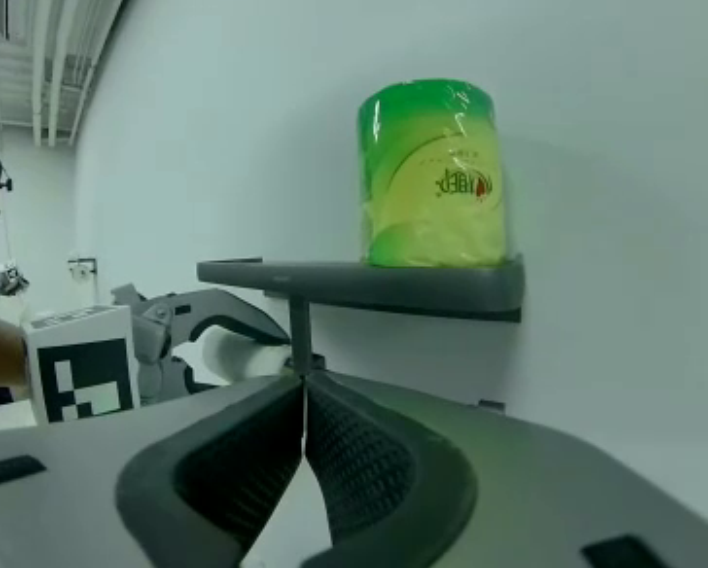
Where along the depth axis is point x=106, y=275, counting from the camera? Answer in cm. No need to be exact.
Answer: 120 cm
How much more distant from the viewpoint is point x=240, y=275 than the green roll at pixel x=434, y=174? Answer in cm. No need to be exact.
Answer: 9 cm
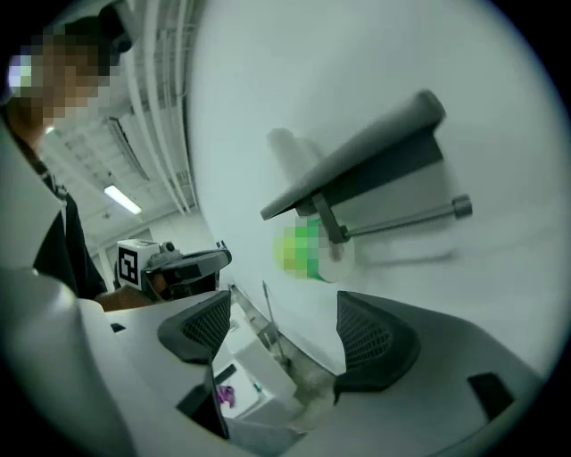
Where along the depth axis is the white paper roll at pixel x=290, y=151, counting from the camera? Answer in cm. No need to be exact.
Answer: 20 cm
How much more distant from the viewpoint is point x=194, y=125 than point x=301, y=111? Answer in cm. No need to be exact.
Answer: 76 cm
